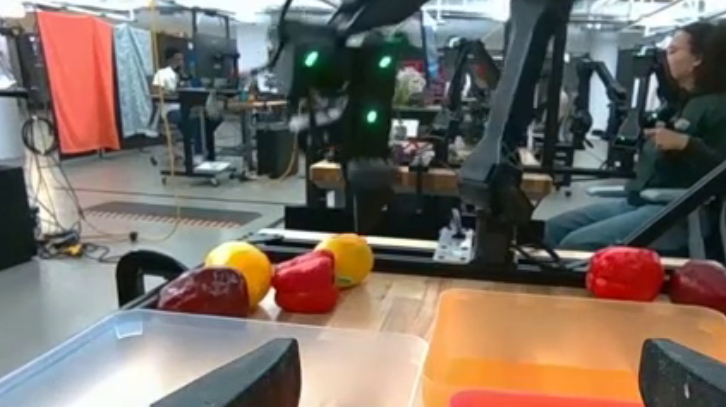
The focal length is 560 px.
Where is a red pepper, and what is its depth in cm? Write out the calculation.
Location: (625, 275)
Opposite edges: (588, 271), (663, 276)
Size in pixels = √((663 - 588)² + (276 - 271)²) = 75 px
Actual size ≈ 8.8 cm
Depth = focal length × actual size / size in pixels = 560 × 8.8 / 75 = 65.7 cm
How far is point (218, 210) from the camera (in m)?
4.632
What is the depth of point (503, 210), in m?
0.729
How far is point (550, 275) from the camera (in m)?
0.755
